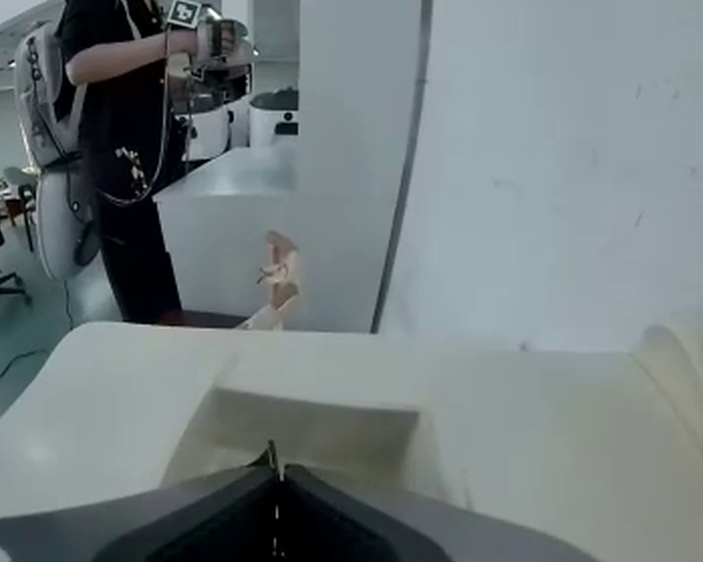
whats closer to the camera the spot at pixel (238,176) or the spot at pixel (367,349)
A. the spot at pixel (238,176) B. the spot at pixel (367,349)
B
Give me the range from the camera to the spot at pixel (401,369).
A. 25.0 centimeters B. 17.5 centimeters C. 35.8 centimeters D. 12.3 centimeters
A
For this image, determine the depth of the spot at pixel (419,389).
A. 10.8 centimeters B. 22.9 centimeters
B
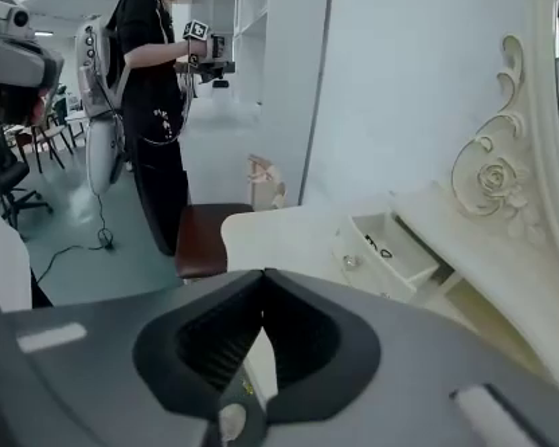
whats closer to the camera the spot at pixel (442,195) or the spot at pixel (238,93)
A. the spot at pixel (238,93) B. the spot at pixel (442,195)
B
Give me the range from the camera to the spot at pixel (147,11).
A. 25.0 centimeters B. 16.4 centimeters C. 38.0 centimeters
C
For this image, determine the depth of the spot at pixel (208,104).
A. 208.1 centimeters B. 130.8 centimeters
B
